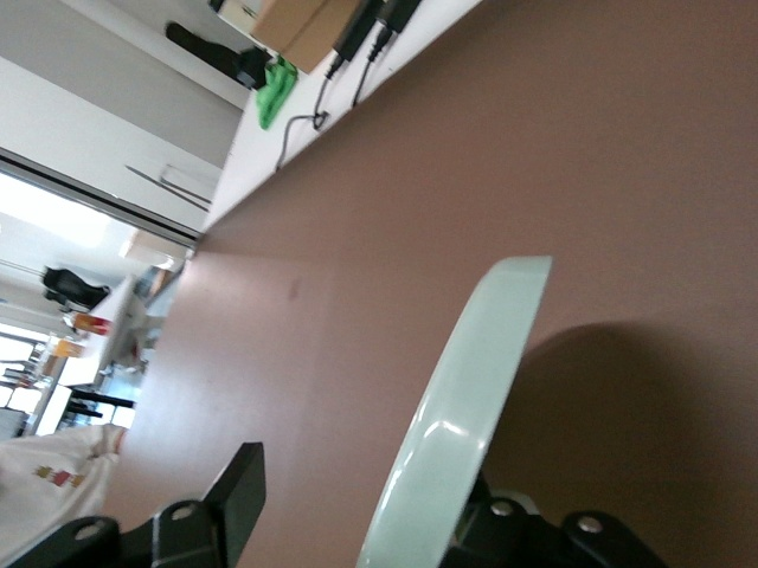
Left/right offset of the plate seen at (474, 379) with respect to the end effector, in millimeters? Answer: right: 37
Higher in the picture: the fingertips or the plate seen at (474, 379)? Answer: the plate seen at (474, 379)
